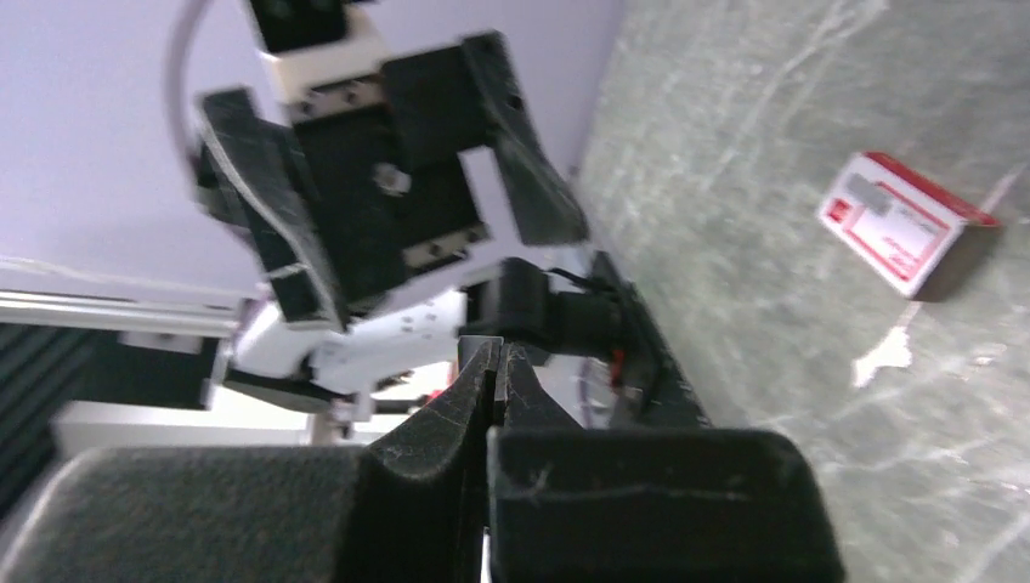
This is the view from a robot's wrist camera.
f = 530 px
(1) How wide do my fingers need to spread to hold the red-and-white box? A rough figure will do.
Solution: 0.04 metres.
(2) Find the depth of the red-and-white box. A rough figure will do.
Solution: 0.22 metres.
(3) What is the real-world size of the red-and-white box at its longest? A rough figure will do.
Solution: 0.07 metres.
